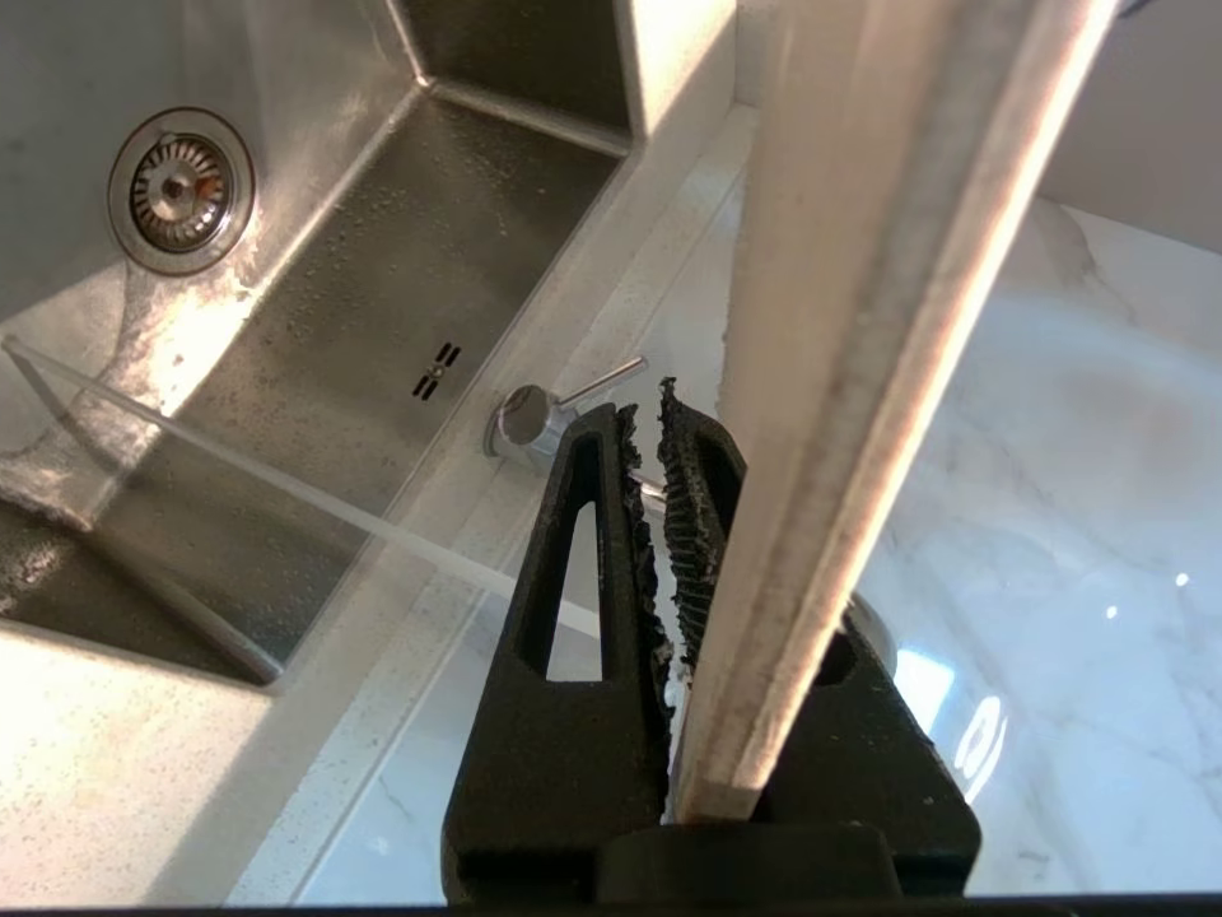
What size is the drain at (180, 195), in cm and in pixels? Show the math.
Real span ≈ 11.4 cm
Edges: (180, 108), (180, 274)
Span in pixels = 274 - 108 = 166 px
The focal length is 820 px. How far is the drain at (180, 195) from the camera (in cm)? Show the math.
Distance = focal length * real span / span in pixels = 820 * 11.4 / 166 = 56.3 cm
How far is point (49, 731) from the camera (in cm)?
37.5
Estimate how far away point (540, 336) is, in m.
0.64
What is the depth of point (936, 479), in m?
0.64
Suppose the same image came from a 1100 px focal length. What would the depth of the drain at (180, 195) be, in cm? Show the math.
Distance = focal length * real span / span in pixels = 1100 * 11.4 / 166 = 75.5 cm
